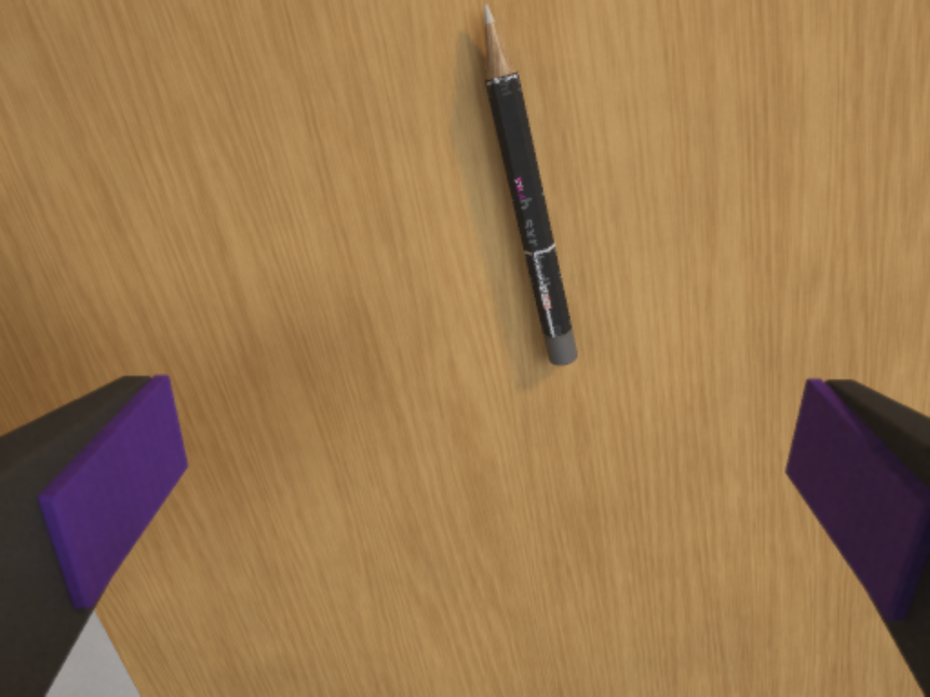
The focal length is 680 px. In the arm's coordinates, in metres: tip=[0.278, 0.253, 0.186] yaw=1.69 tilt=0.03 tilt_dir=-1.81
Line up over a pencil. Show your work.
Pencil: pixel (527, 196)
Spot straight below the gripper: (496, 215)
Error right in the image ≈ 0.010 m
Error up in the image ≈ 0.008 m
Image right, in the arm's axes = (cos(yaw), sin(yaw)) = (cos(1.69), sin(1.69)) = (-0.119, 0.993)
Image up, in the arm's axes = (-sin(yaw), cos(yaw)) = (-0.993, -0.119)
Move = error right * image right + error up * image up = 0.010 * (-0.119, 0.993) + 0.008 * (-0.993, -0.119) = (-0.009, 0.009) m
Target = tip + move = (0.278, 0.253) + (-0.009, 0.009) = (0.269, 0.262) m
Distance to move = sqrt((-0.009)^2 + 0.009^2) = 0.013 m
Already lined up (within 0.02 m)? 0.013 < 0.02, so yes
